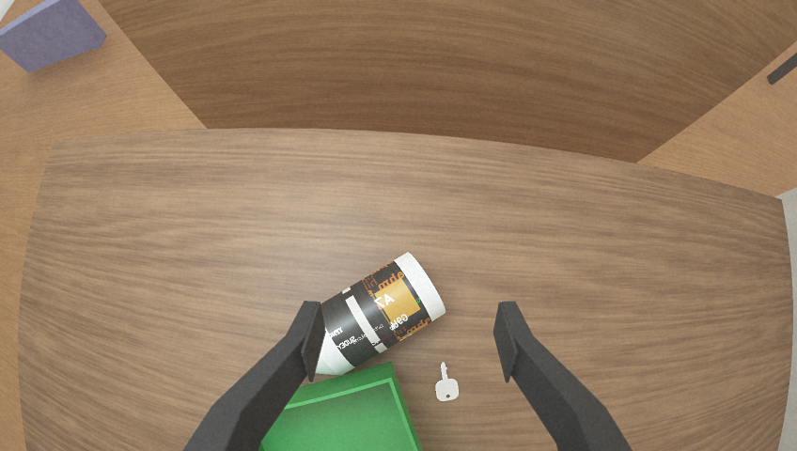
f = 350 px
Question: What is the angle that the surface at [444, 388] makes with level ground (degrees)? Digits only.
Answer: 0

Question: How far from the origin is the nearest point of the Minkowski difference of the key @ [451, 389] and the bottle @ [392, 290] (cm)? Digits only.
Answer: 5.0

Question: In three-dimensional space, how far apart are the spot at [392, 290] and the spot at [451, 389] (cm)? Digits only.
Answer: 13.1

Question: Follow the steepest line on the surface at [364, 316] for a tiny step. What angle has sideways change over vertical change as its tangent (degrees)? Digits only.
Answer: 85

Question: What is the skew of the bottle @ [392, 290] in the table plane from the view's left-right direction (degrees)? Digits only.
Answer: 32

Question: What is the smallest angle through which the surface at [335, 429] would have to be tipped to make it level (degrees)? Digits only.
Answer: 0

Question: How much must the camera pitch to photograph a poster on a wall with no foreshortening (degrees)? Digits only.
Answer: 76

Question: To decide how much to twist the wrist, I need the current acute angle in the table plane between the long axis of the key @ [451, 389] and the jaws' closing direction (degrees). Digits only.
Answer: 82

